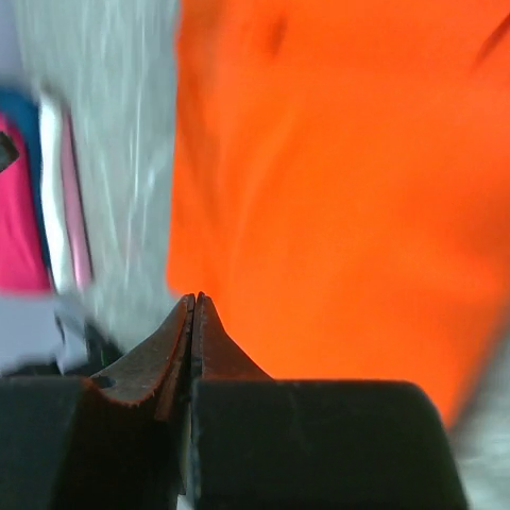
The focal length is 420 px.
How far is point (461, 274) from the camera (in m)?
0.159
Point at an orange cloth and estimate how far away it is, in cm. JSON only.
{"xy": [357, 220], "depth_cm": 19.1}
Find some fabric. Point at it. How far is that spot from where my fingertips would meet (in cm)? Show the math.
Where the fingertips would meet: pixel (196, 304), depth ≈ 14.9 cm
Fabric: pixel (69, 174), depth ≈ 52.9 cm
Forward = object depth − fingertip depth = 52.9 − 14.9 = 38.0 cm
Right of the fingertips ≈ -17.5 cm
Down from the fingertips ≈ -11.7 cm
Total distance = √(forward² + right² + down²) = √(38.0² + (-17.5)² + (-11.7)²) = 43.4 cm
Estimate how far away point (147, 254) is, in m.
0.418
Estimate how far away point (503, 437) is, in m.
0.169
